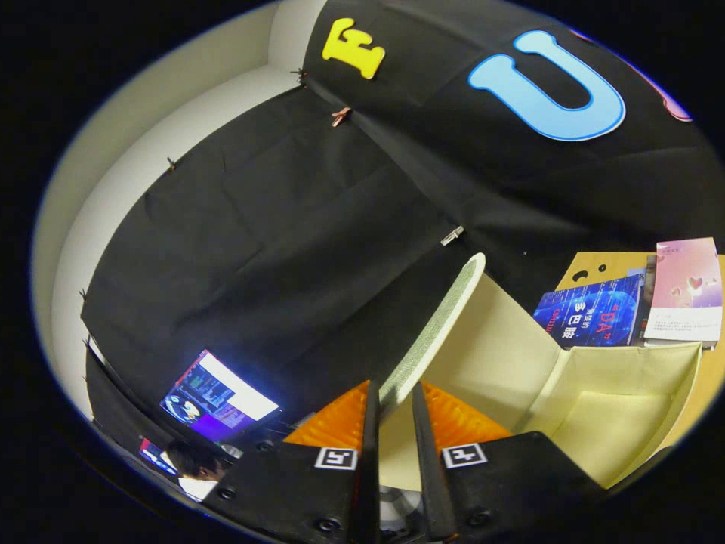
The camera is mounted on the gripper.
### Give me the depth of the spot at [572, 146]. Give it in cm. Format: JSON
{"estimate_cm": 34.3}

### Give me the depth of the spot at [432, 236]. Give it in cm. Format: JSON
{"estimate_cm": 91.6}

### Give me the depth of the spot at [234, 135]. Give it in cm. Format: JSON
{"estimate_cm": 87.7}

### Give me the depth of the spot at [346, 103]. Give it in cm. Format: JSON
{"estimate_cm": 86.8}

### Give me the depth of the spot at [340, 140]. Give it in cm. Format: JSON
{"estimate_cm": 93.0}

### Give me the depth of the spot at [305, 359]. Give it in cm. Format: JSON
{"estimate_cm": 85.0}

